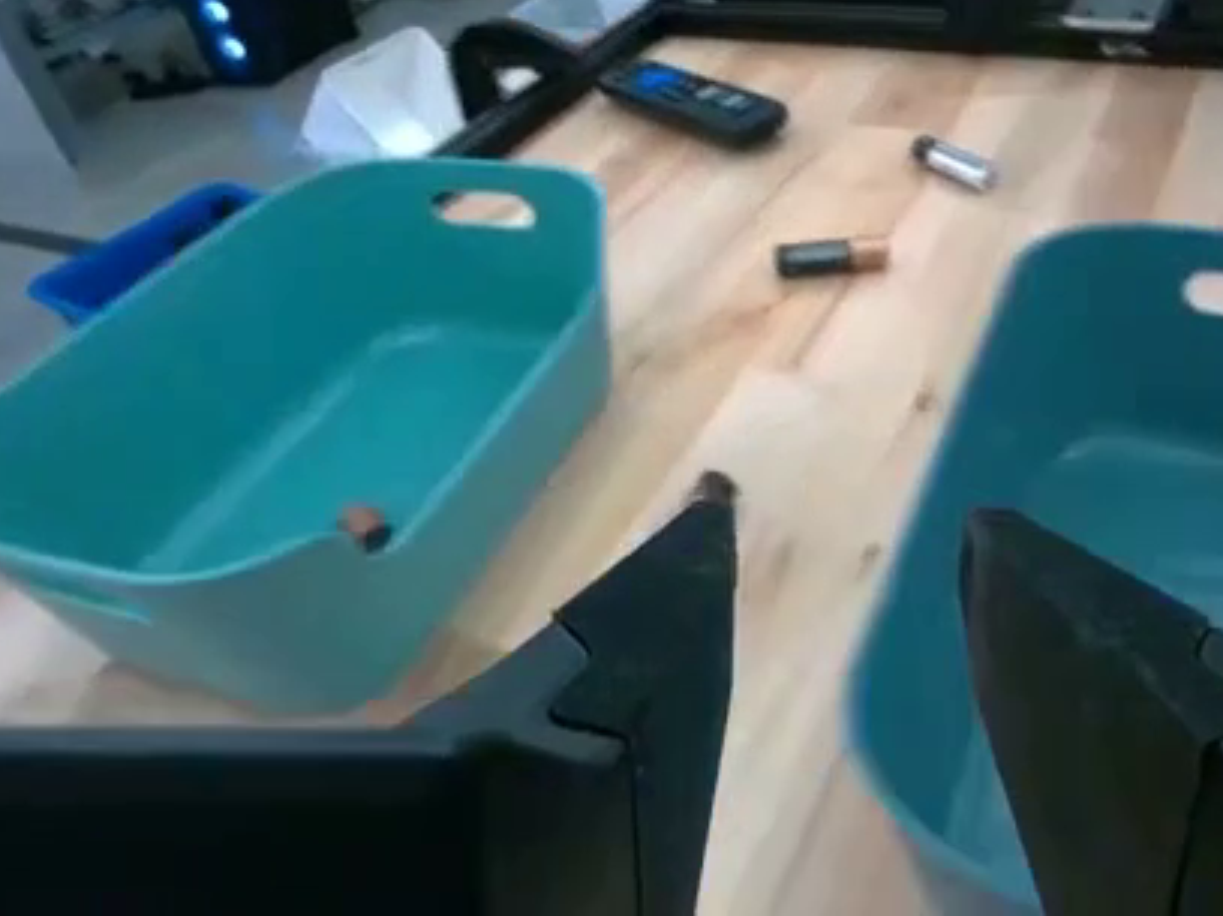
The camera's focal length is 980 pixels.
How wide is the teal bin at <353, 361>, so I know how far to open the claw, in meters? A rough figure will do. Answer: Approx. 0.21 m.
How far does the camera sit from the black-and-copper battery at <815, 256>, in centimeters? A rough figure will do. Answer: Approx. 43 cm.
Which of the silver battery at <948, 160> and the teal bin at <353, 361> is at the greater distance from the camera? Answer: The silver battery.
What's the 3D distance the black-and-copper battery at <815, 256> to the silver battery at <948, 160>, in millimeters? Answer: Approx. 106 mm.
